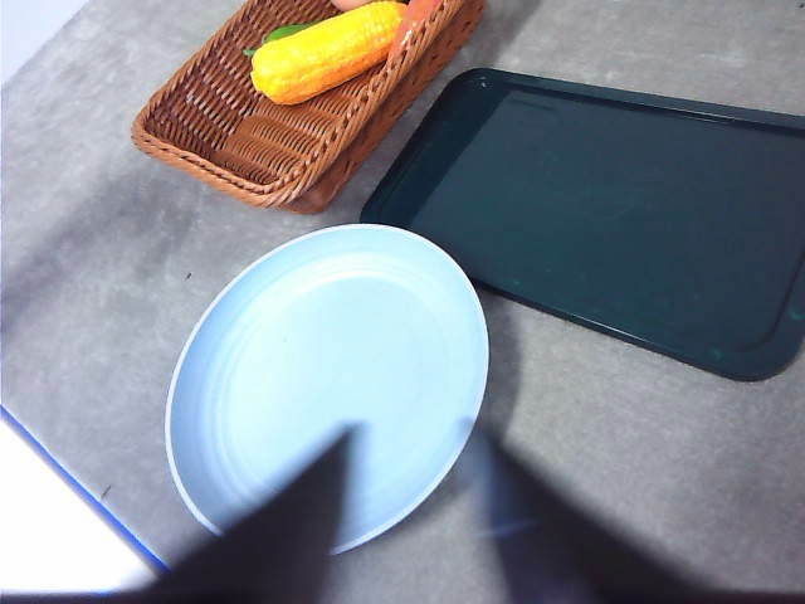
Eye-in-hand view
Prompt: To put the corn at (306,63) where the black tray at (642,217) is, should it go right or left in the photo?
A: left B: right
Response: B

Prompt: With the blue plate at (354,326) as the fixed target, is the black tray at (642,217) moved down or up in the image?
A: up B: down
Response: B

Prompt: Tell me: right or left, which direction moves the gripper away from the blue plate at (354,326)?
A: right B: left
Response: A

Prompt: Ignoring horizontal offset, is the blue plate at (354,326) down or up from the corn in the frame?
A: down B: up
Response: A

